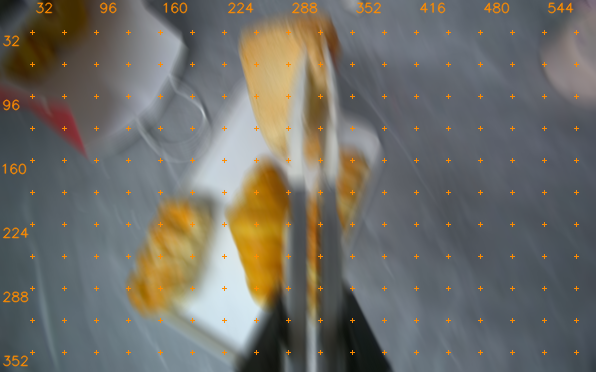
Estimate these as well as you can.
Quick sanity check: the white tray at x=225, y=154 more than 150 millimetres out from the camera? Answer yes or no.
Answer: Yes
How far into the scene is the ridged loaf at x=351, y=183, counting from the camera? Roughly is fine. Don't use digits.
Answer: Two hundred forty-eight millimetres
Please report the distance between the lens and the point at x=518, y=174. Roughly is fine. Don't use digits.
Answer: Two hundred seventy-five millimetres
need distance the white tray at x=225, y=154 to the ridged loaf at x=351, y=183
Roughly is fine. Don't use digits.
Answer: One hundred seventy-nine millimetres
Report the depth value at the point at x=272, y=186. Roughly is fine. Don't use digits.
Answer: Two hundred forty-eight millimetres
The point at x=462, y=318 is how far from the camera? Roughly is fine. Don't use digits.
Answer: Two hundred thirty-eight millimetres
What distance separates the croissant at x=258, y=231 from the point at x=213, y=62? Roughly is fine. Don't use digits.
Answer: Two hundred seventy-eight millimetres
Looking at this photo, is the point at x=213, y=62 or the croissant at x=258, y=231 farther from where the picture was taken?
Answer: The point at x=213, y=62
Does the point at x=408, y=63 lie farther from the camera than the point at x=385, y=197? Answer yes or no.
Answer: Yes
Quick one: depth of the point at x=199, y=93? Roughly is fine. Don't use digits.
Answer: Three hundred twenty-five millimetres
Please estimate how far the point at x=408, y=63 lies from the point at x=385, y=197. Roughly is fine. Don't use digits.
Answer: Two hundred two millimetres
